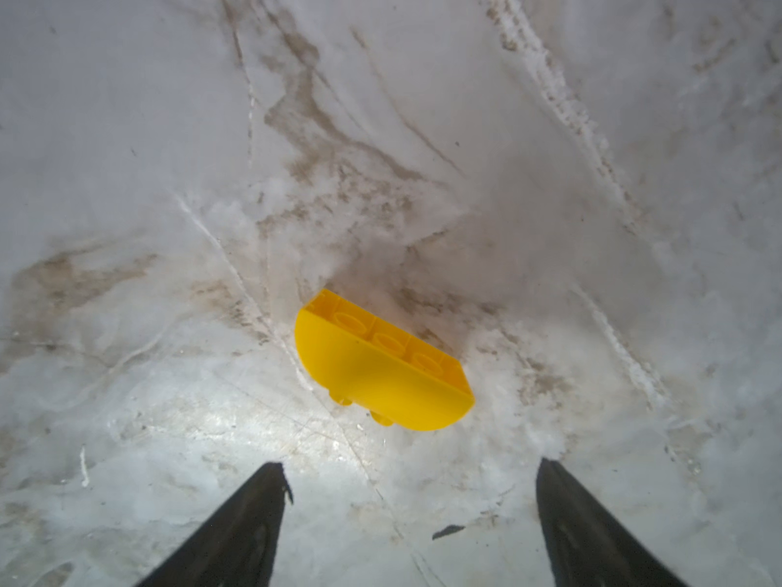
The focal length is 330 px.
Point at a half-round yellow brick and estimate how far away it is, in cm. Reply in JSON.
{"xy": [382, 366], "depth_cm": 10.6}
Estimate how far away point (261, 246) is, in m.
0.129
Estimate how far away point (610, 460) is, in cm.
15.2
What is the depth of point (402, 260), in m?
0.132
